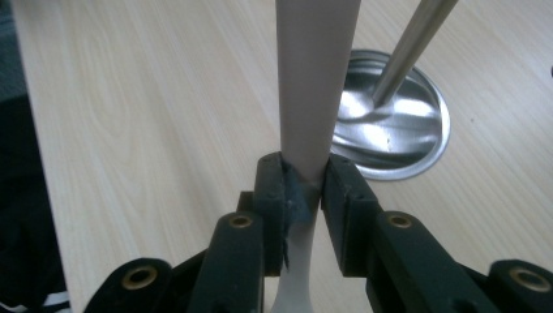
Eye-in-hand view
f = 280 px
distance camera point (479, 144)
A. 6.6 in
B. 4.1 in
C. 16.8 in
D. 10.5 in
D.
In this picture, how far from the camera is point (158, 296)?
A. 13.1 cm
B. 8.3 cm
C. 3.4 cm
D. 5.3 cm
D.
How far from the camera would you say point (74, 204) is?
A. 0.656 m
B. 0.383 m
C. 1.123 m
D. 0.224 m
D.
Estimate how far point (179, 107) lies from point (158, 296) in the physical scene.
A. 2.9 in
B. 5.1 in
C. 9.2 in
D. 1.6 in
C.
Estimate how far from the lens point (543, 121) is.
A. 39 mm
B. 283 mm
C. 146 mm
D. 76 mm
B.
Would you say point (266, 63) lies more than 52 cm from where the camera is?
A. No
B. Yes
A.
